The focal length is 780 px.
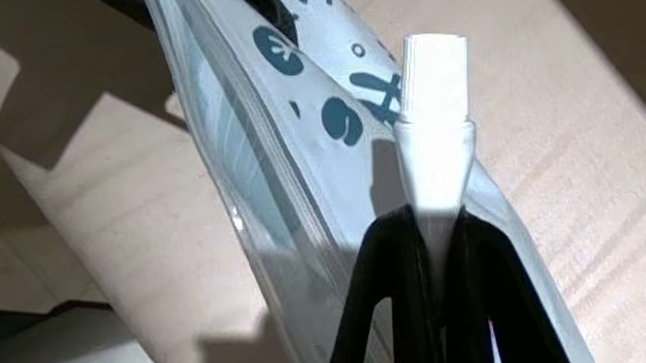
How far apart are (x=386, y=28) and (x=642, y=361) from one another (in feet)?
0.526

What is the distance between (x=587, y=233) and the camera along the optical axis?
11.42 inches

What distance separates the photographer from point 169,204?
0.295 m

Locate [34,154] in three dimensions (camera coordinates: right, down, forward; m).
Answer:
(-0.109, -0.010, 0.304)

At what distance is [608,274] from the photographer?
0.940ft

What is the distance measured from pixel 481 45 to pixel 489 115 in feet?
0.094

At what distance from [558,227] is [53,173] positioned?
0.193 meters

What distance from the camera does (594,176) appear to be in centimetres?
29.5

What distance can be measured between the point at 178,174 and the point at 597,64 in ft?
0.549

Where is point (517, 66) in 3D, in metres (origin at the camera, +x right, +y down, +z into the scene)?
(0.076, -0.044, 0.305)

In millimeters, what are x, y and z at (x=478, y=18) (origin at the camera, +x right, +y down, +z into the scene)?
(61, -63, 309)

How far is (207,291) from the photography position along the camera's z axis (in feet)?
0.945

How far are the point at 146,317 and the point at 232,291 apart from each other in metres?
0.036

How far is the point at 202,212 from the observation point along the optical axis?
0.964 ft

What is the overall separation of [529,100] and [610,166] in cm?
4.0

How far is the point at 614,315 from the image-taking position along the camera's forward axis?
11.15 inches

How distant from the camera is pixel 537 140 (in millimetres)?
298

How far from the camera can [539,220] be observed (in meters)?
0.291
